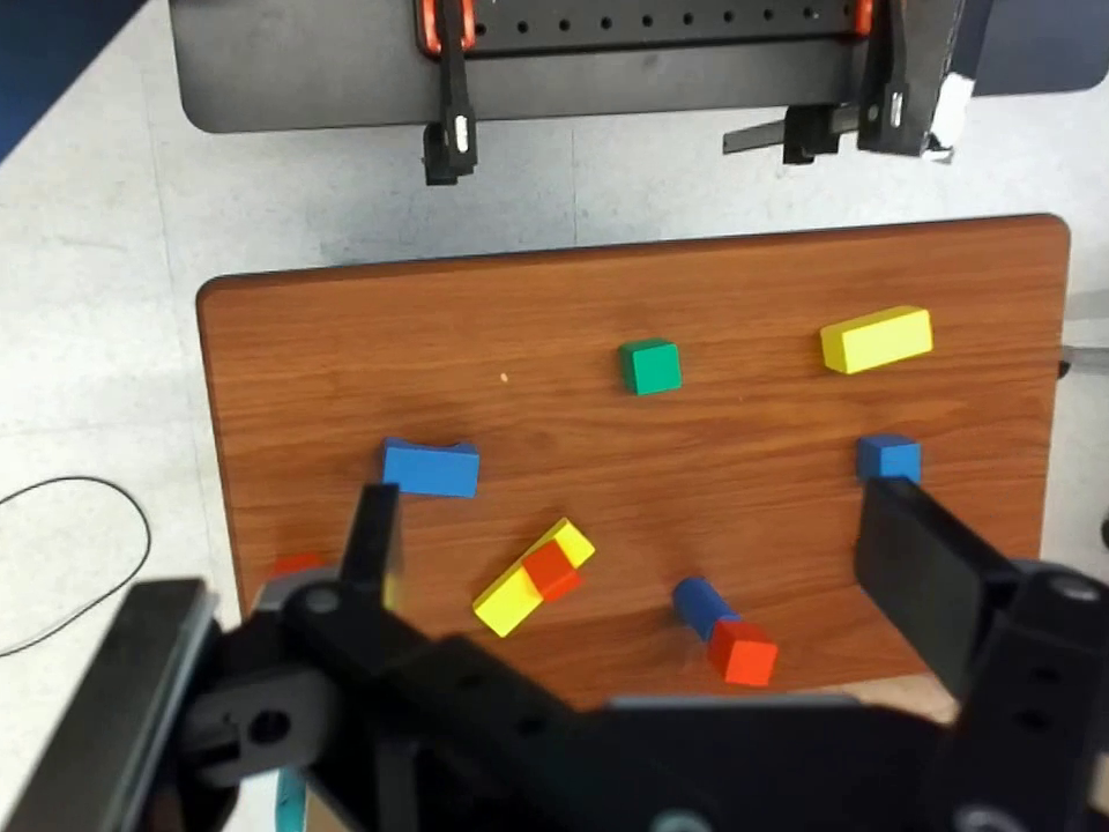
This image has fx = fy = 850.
If the wrist rolled 180 degrees so the camera is upside down, would the red block at x=739, y=648 show up to the right or left of the blue brick at x=431, y=469?
left

If the items were listed from top to bottom as they appear in the image, would the green cube at x=647, y=356 come after the red block at x=739, y=648?
no

Scanning the photo from the right edge inward, does the green cube at x=647, y=356 show up later than the blue brick at x=431, y=469?
no

